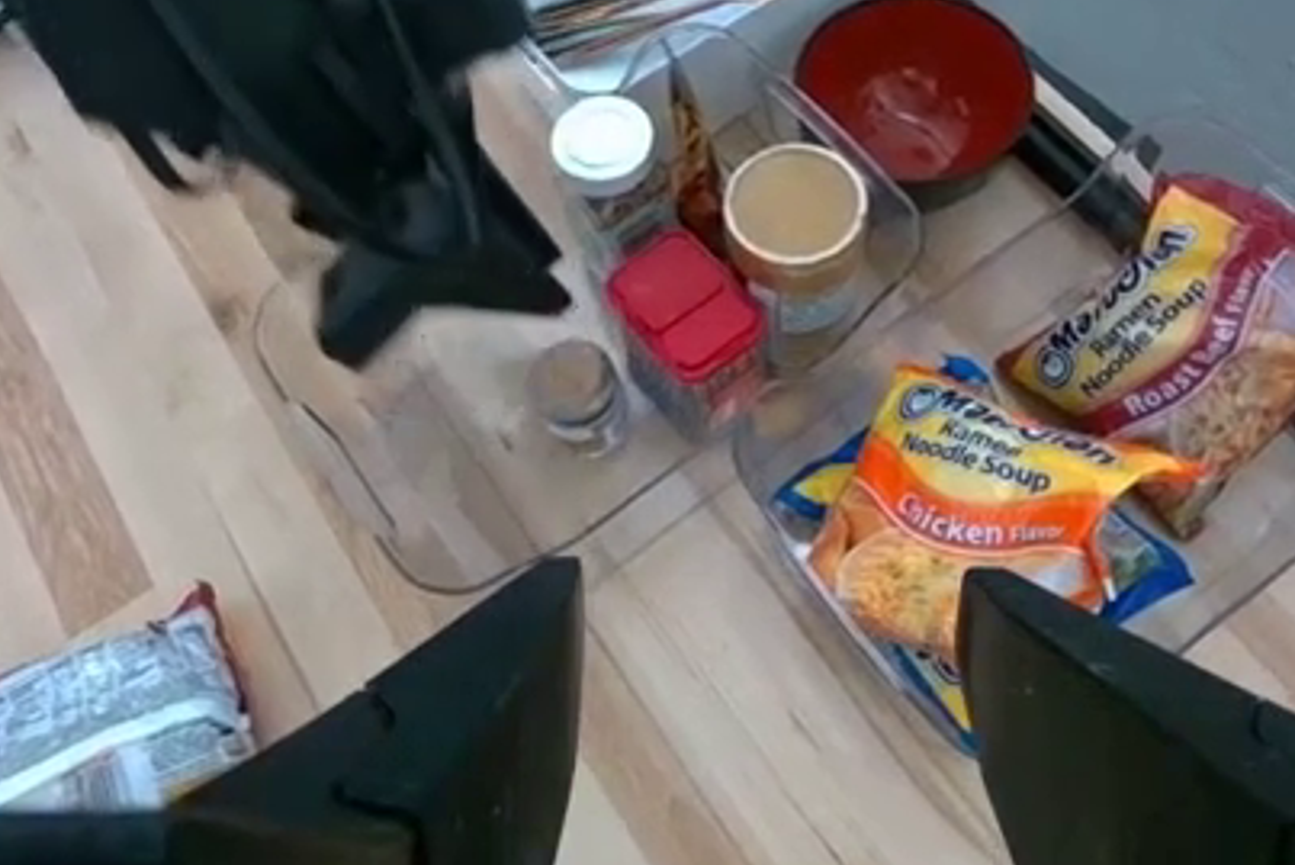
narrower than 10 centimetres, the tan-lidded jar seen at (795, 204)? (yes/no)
Yes.
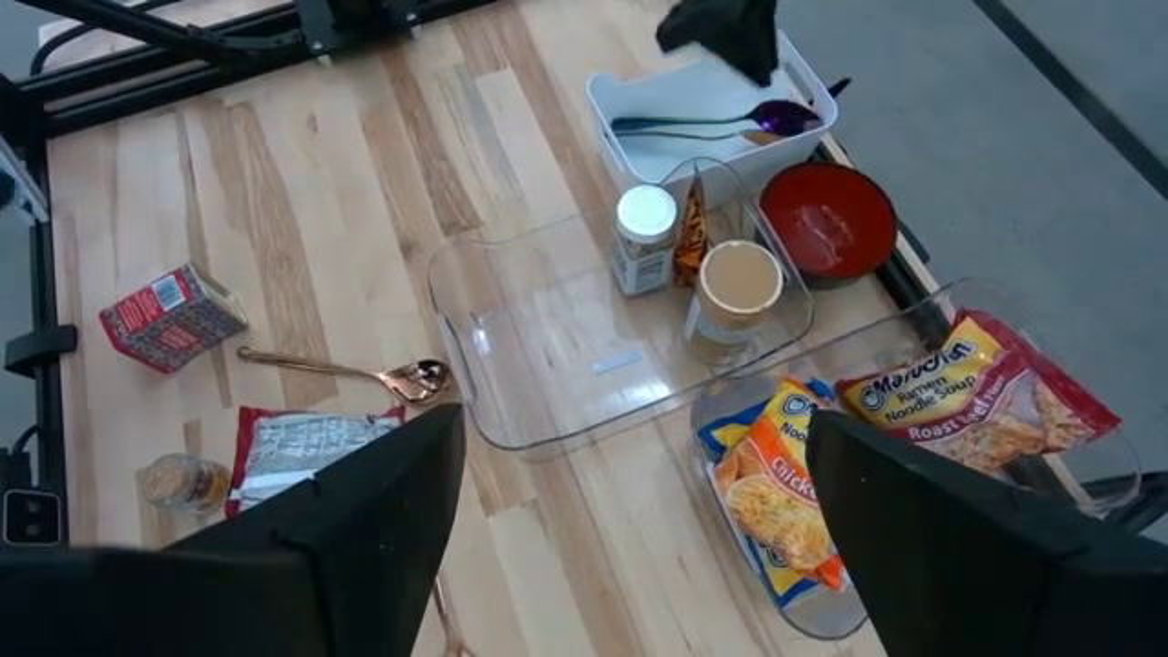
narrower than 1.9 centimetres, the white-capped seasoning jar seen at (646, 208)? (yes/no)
No.
